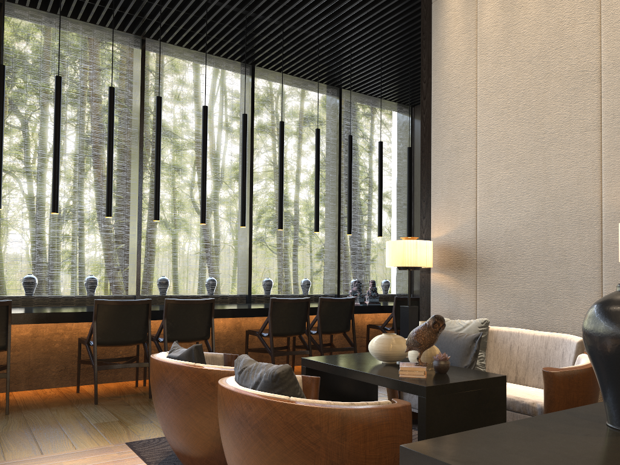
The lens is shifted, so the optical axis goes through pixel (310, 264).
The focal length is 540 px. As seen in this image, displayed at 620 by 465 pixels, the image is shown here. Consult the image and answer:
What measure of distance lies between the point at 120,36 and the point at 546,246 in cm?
546

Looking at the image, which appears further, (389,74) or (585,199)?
(389,74)

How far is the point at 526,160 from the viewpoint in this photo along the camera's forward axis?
3786mm

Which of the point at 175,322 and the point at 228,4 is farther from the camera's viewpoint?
the point at 228,4

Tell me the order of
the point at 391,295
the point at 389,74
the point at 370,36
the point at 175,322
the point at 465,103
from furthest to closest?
1. the point at 391,295
2. the point at 389,74
3. the point at 370,36
4. the point at 175,322
5. the point at 465,103

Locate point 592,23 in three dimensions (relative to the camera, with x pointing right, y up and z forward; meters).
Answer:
(1.80, 1.53, 3.41)

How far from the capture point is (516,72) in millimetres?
3874

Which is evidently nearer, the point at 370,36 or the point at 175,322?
the point at 175,322

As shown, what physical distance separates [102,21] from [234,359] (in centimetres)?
498

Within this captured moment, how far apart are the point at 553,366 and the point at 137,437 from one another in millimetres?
2590

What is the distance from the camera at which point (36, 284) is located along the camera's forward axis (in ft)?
19.5

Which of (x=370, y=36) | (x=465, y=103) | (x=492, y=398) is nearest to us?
(x=492, y=398)

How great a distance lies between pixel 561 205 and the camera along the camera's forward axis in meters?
3.56

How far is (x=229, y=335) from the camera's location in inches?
228

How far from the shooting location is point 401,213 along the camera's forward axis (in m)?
9.12

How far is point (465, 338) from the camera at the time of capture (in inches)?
137

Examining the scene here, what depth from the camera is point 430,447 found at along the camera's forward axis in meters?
1.52

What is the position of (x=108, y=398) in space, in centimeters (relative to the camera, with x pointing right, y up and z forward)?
(-167, -111, 442)

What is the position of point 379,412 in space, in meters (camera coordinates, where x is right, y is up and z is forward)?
(0.24, -0.50, 1.82)

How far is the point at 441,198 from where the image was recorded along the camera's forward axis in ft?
14.6

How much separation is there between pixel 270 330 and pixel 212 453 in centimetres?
267

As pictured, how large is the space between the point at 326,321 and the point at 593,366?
3880mm

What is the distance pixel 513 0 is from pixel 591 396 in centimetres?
284
